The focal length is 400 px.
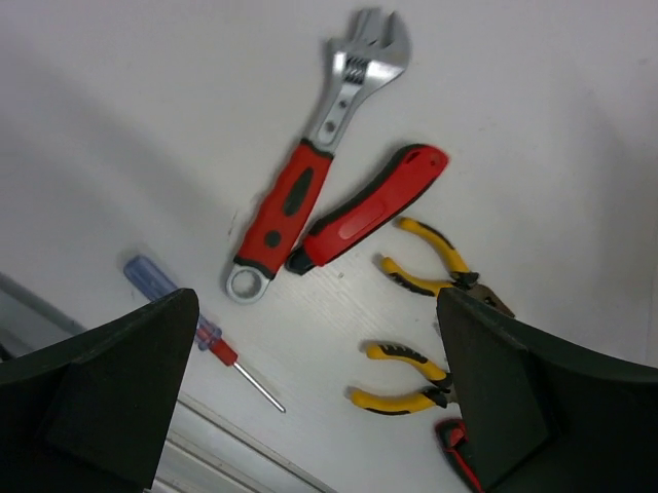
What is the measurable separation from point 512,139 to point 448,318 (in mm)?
302

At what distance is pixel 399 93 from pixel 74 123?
240 mm

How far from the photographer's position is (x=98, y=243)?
0.269m

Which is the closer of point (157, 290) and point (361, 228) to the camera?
point (157, 290)

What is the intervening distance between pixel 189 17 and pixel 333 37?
0.102 metres

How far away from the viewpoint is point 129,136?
269mm

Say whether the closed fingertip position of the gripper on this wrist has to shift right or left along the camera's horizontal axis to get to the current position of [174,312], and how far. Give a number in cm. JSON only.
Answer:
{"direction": "left", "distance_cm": 4.5}

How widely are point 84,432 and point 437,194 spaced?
0.320m

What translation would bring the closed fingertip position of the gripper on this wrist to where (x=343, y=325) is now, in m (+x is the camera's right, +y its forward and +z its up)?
(0.016, 0.187, -0.045)

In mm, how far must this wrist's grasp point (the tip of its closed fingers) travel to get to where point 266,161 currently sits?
178

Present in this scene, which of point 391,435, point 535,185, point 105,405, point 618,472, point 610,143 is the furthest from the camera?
point 610,143

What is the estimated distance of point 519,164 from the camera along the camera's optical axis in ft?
1.254

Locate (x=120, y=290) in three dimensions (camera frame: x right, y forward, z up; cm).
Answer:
(-14.6, 27.7, -2.7)

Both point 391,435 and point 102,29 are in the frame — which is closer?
point 102,29

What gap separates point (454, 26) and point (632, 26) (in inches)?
8.77

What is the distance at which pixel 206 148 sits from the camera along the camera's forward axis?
0.286m

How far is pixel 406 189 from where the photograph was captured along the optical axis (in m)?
0.321

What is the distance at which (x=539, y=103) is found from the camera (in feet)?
1.257

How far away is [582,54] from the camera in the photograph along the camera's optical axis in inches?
15.59

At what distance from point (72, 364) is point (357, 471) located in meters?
0.335

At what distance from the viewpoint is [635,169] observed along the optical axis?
438 millimetres

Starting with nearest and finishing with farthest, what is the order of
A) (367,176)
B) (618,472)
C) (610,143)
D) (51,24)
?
(618,472) < (51,24) < (367,176) < (610,143)

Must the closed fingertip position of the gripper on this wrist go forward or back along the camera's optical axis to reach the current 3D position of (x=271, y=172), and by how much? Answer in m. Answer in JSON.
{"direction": "forward", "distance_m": 0.154}

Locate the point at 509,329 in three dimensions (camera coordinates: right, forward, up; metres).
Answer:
(0.044, 0.100, -0.019)

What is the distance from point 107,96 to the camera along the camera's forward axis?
262mm

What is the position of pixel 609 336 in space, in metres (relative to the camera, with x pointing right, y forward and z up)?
(0.315, 0.451, -0.096)

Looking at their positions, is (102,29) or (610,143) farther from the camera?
(610,143)
